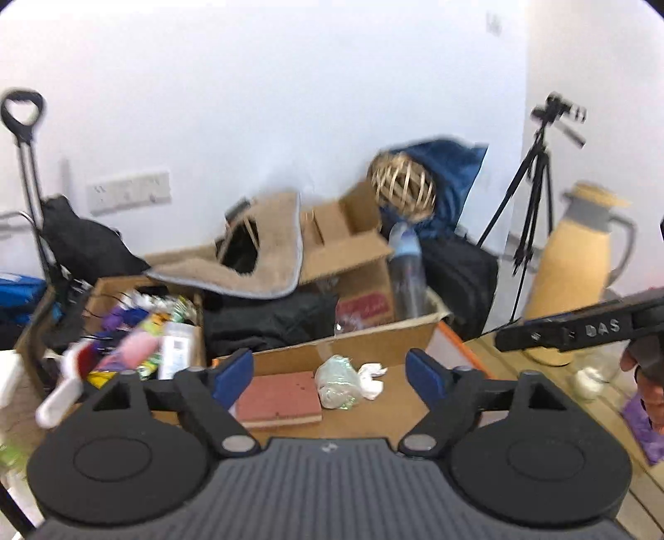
[INFO] deeper object, the tan jug located at x=577, y=266 vs the tripod located at x=535, y=183: the tripod
[INFO] depth to the crumpled shiny plastic bag located at x=335, y=382: 36 cm
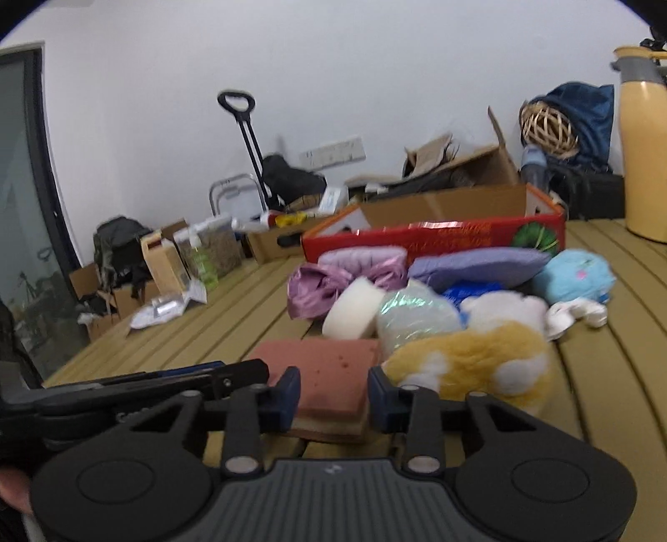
[INFO] deeper object, the yellow plush located at x=471, y=363 vs the blue plush located at x=575, y=275: the blue plush
[INFO] depth to point x=308, y=523: 4 cm
